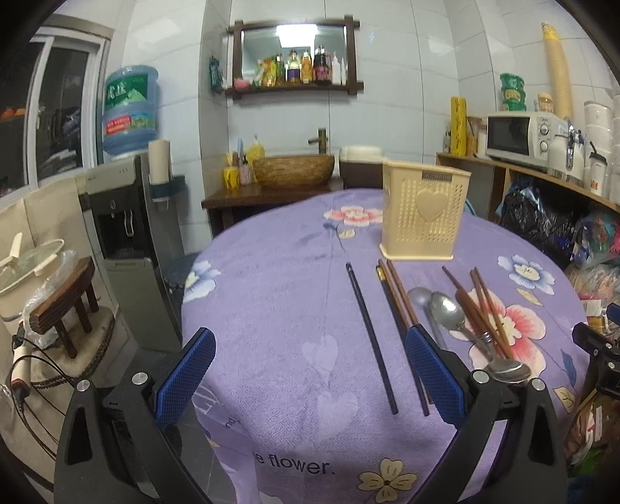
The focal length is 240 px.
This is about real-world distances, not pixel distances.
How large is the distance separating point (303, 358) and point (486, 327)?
0.205 metres

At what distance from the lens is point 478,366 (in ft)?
0.561

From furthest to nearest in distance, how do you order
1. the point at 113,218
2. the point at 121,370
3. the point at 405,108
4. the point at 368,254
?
the point at 405,108 → the point at 121,370 → the point at 113,218 → the point at 368,254

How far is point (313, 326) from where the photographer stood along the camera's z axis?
24.2cm

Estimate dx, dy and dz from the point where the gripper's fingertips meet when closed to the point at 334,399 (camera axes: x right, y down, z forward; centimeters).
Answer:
(1.9, 7.5, 3.3)

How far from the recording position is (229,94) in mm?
1050

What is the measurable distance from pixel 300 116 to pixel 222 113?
0.438 metres

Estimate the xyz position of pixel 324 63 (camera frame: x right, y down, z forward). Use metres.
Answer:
(0.071, -1.032, 0.928)

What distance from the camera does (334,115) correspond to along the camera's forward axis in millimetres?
1160

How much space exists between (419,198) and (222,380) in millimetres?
339

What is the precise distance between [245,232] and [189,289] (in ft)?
0.707

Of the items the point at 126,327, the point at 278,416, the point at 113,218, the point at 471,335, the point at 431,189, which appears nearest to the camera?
the point at 278,416

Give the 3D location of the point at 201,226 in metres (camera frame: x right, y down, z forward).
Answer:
(-0.507, -0.154, 1.017)

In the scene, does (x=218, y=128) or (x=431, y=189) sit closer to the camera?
(x=431, y=189)

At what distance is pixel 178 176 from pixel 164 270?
1.373ft

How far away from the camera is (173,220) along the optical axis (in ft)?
3.090

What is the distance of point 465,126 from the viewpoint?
0.970 metres

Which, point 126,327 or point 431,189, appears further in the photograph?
point 126,327

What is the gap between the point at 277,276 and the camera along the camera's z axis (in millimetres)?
333

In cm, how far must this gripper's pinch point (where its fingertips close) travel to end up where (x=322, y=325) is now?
11.8

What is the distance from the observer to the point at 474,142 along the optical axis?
0.970m

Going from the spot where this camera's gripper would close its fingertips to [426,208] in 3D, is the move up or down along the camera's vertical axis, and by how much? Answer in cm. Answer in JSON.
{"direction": "up", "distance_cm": 11.3}

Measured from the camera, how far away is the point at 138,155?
2.054ft

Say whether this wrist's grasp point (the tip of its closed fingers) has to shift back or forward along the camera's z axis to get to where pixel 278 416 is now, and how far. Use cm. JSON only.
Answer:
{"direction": "forward", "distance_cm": 2.0}

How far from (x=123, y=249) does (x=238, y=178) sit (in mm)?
678

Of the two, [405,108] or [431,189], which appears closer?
[431,189]

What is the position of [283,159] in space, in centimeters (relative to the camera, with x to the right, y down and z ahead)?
(-11.0, -39.6, 87.8)
